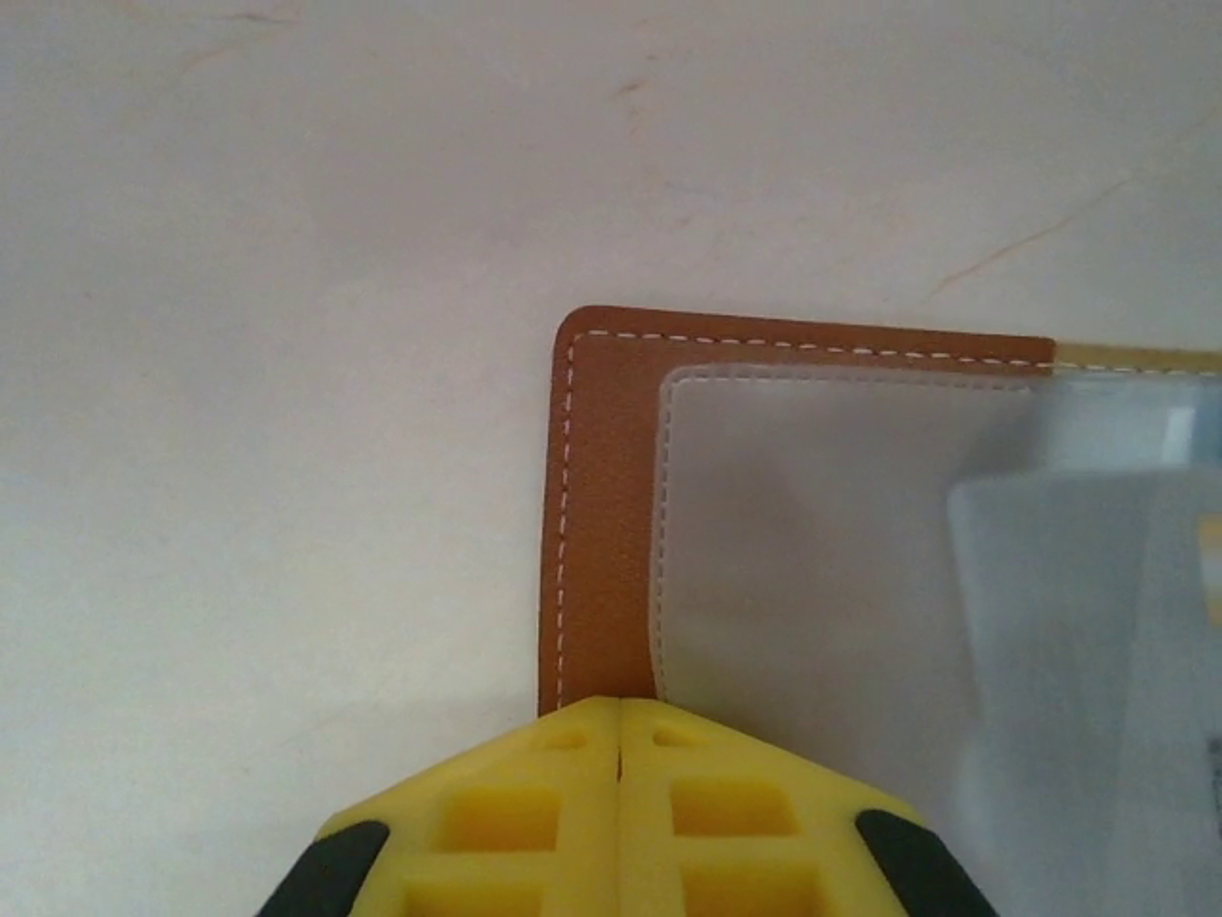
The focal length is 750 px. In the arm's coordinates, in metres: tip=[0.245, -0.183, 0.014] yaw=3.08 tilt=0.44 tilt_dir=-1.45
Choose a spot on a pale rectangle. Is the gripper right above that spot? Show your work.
Pale rectangle: pixel (1089, 652)
Spot straight below the gripper: (625, 732)
Error right in the image ≈ 0.055 m
Error up in the image ≈ 0.010 m
Image right, in the arm's axes = (cos(yaw), sin(yaw)) = (cos(3.08), sin(3.08)) = (-0.998, 0.062)
Image up, in the arm's axes = (-sin(yaw), cos(yaw)) = (-0.062, -0.998)
Move = error right × image right + error up × image up = 0.055 × (-0.998, 0.062) + 0.010 × (-0.062, -0.998) = (-0.056, -0.007) m
Goal = tip + move = (0.245, -0.183) + (-0.056, -0.007) = (0.189, -0.190) m
Length of the move = √((-0.056)² + (-0.007)²) = 0.056 m
Lined up (within 0.02 m)? 0.056 ≥ 0.02, so no
